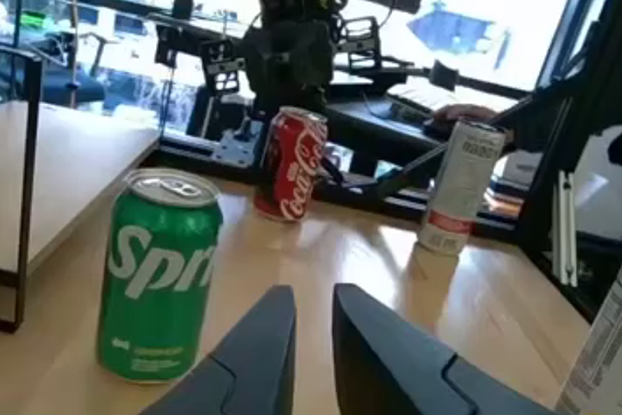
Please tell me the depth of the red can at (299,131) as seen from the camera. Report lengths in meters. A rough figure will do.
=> 0.62 meters
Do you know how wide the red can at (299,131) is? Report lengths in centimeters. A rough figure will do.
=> 6 centimeters
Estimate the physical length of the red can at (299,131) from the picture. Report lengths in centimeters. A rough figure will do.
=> 12 centimeters
